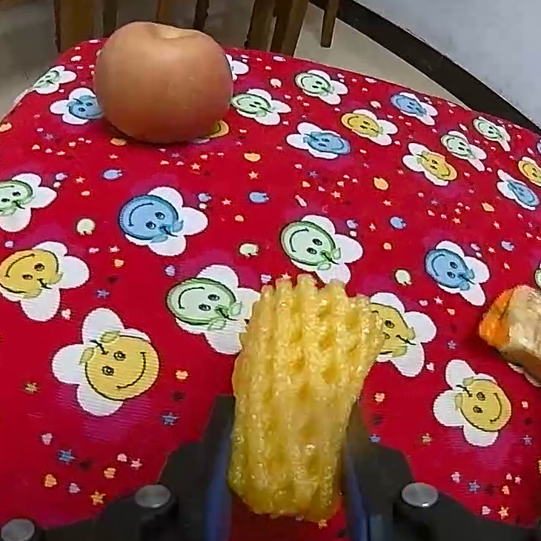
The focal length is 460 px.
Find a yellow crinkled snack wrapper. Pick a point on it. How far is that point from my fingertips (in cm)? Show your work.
Where the fingertips would meet: at (292, 411), depth ≈ 13.1 cm
Yellow crinkled snack wrapper: at (312, 342), depth ≈ 10.7 cm
Forward = object depth − fingertip depth = 10.7 − 13.1 = -2.4 cm
Right of the fingertips ≈ 0.5 cm
Down from the fingertips ≈ -2.3 cm
Straight-line distance = √(forward² + right² + down²) = √((-2.4)² + 0.5² + (-2.3)²) = 3.4 cm
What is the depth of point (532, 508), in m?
0.151
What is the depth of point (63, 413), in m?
0.136
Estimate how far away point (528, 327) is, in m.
0.183
